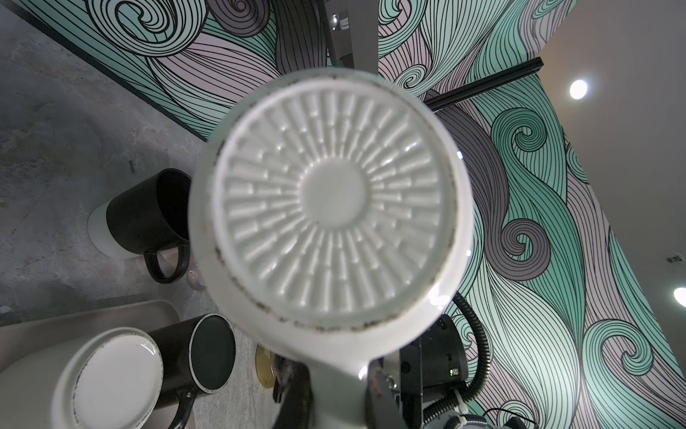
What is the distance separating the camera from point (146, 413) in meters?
0.203

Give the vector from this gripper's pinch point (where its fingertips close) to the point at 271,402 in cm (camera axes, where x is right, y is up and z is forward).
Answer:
(-14.3, -31.2, 42.3)

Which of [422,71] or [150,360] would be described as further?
[422,71]

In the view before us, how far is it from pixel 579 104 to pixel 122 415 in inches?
42.13

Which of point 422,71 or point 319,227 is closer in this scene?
point 319,227

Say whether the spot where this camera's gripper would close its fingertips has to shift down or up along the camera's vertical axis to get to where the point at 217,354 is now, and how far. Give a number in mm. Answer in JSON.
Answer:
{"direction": "down", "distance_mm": 92}

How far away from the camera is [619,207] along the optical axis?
0.654 meters

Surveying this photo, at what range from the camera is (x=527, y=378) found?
639mm

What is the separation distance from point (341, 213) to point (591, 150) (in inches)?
37.69

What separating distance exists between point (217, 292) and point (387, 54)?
2.059 ft

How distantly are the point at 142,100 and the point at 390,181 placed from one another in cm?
53.0

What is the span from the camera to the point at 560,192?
0.689 meters

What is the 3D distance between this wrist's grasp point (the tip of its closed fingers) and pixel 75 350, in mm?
213

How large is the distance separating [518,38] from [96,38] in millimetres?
890

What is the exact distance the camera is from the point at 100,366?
0.182 metres

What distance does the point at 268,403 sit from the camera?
50.9 cm

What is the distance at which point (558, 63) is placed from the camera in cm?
68.5

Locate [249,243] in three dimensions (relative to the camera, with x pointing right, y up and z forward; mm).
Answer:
(-25, -6, 68)

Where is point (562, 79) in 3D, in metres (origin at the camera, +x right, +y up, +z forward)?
(0.645, 0.379, 0.690)

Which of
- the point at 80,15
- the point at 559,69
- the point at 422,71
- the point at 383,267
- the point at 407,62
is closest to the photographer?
the point at 383,267

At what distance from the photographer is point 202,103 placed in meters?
0.526

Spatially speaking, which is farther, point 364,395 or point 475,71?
point 475,71

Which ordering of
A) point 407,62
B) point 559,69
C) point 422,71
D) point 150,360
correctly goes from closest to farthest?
point 150,360 < point 407,62 < point 422,71 < point 559,69

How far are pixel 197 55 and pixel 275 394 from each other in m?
0.511

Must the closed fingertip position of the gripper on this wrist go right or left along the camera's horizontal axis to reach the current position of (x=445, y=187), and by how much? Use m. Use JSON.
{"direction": "right", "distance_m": 0.032}

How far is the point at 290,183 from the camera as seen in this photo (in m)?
0.073

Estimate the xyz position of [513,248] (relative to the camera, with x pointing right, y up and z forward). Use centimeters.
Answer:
(50.0, -7.4, 68.6)
